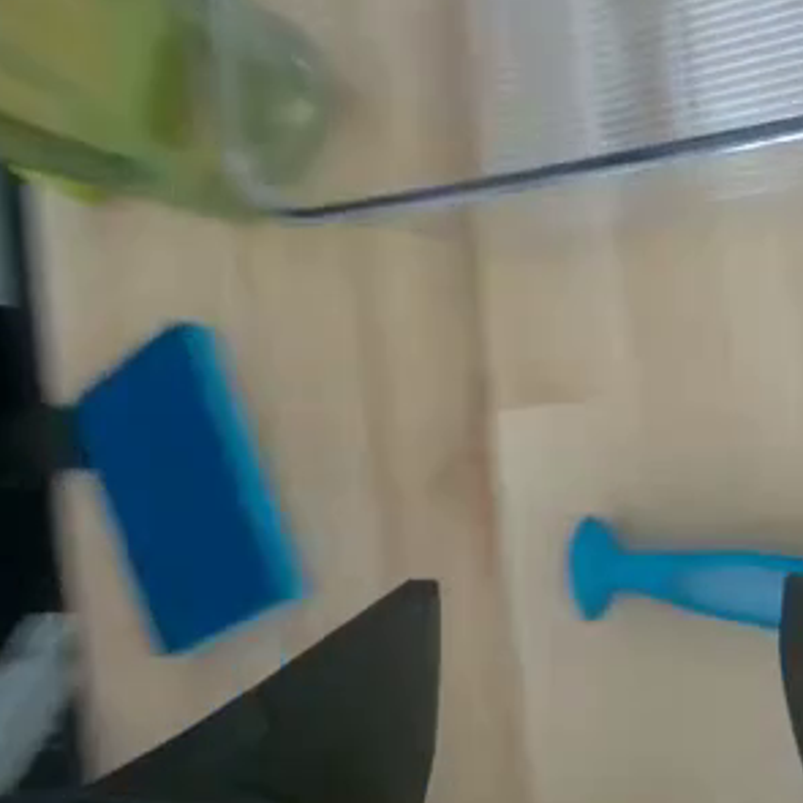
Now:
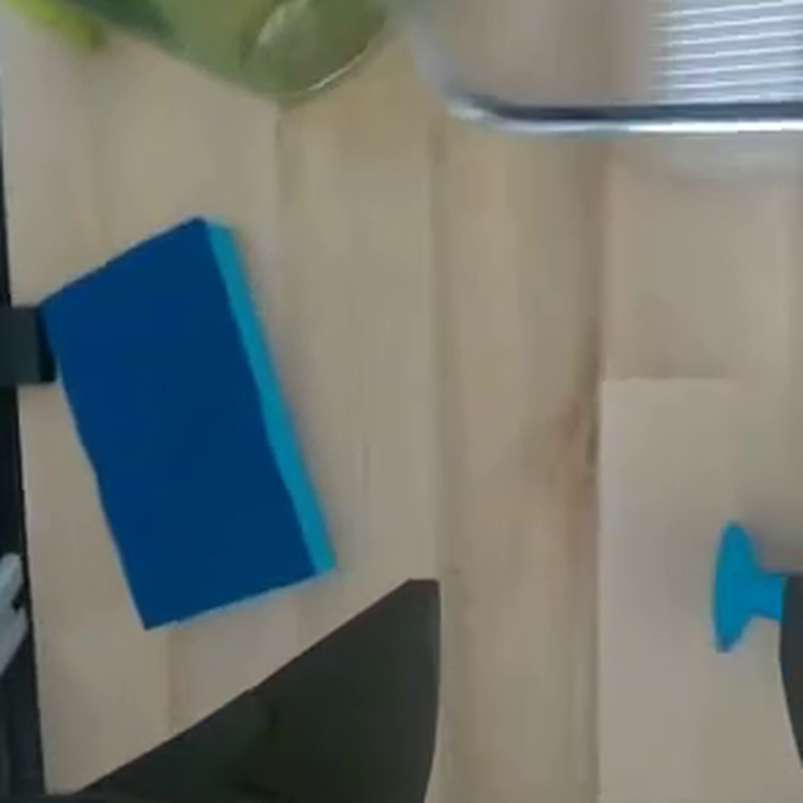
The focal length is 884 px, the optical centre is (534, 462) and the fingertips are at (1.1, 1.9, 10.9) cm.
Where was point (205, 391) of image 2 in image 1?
[197, 457]
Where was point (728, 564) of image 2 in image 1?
[592, 547]
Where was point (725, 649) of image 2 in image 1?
[596, 618]
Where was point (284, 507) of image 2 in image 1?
[256, 547]
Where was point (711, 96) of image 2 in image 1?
[524, 167]
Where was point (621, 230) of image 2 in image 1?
[493, 290]
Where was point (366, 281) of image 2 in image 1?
[310, 357]
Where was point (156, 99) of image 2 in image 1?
[148, 235]
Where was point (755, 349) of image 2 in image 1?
[602, 370]
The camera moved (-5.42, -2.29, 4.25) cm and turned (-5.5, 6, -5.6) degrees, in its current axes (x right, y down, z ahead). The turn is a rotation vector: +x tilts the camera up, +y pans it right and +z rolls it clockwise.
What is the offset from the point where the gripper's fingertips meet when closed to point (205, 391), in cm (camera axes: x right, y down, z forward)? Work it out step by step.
Same point in image 1: (197, 457)
Lens distortion: small
Without the rotation = (197, 457) rotated by (5.5, -6, 5.6) degrees = (90, 330)
Disparity in x = 90 - 205 = -115 px
Pixels from centre = 90 - 534 = -444 px
Depth = (focal length * move right - pixels from centre * move ahead) / disparity = (884 * (-5.42) - (-444) * 4.25) / (-115) = (-4791.28 - (-1887)) / (-115) = -2904.28 / (-115) = 25.3 cm
Right of the camera = (x - centre x) * depth / focal length = (205 - 534) * 25.3 / 884 = -9.4 cm
Down from the camera = (y - centre y) * depth / focal length = (391 - 462) * 25.3 / 884 = -2.0 cm
From the fingertips = (right, down, depth) - fingertips = (-9.4, -2.0, 25.3) - (1.1, 1.9, 10.9) = (-10.5, -3.9, 14.4) cm
If I closed now, would that point be between the fingertips? no
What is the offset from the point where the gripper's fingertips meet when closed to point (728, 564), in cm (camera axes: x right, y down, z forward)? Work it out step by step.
Same point in image 1: (592, 547)
Lens distortion: small
Without the rotation = (592, 547) rotated by (5.5, -6, 5.6) degrees = (495, 463)
Disparity in x = 495 - 728 = -233 px
Pixels from centre = 495 - 534 = -39 px
Depth = (focal length * move right - pixels from centre * move ahead) / disparity = (884 * (-5.42) - (-39) * 4.25) / (-233) = (-4791.28 - (-165.75)) / (-233) = -4625.53 / (-233) = 19.9 cm
Right of the camera = (x - centre x) * depth / focal length = (728 - 534) * 19.9 / 884 = 4.4 cm
Down from the camera = (y - centre y) * depth / focal length = (564 - 462) * 19.9 / 884 = 2.3 cm
From the fingertips = (right, down, depth) - fingertips = (4.4, 2.3, 19.9) - (1.1, 1.9, 10.9) = (3.3, 0.4, 9.0) cm
If I closed now, would that point be between the fingertips? no
